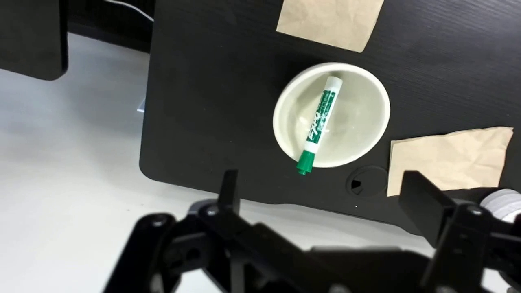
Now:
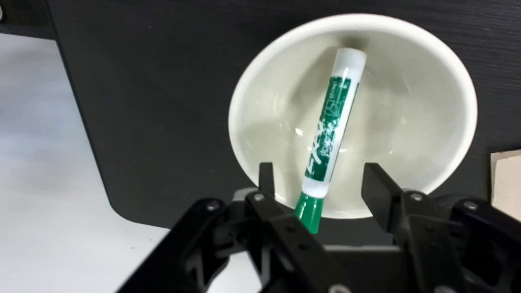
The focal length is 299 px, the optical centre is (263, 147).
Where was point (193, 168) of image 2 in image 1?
[219, 139]
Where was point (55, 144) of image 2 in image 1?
[32, 118]
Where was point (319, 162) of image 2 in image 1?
[316, 134]
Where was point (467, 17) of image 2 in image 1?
[387, 70]
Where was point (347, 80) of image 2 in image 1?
[333, 93]
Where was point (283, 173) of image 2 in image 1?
[295, 139]
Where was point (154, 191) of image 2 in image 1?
[183, 154]
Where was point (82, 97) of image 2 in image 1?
[154, 81]
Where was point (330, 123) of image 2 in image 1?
[323, 114]
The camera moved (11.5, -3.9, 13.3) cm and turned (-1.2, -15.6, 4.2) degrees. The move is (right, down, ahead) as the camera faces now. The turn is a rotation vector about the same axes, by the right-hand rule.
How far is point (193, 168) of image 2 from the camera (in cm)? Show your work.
In image 1: (219, 139)
Lens distortion: small
With the camera's turn undone = (219, 139) rotated by (1.2, 15.6, -4.2) degrees = (300, 133)
Disparity in x = 300 − 193 = 107 px
Pixels from centre = 300 − 263 = 37 px
Depth = (focal length × move right − pixels from centre × move ahead) / disparity = (299 × 11.5 − 37 × 13.3) / 107 = (3438.5 − 492.1) / 107 = 2946.4 / 107 = 27.5 cm
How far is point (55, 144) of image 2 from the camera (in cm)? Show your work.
In image 1: (32, 118)
Lens distortion: small
With the camera's turn undone = (32, 118) rotated by (1.2, 15.6, -4.2) degrees = (140, 128)
Disparity in x = 140 − 55 = 85 px
Pixels from centre = 140 − 263 = -123 px
Depth = (focal length × move right − pixels from centre × move ahead) / disparity = (299 × 11.5 − (-123) × 13.3) / 85 = (3438.5 − (-1635.9)) / 85 = 5074.4 / 85 = 59.7 cm
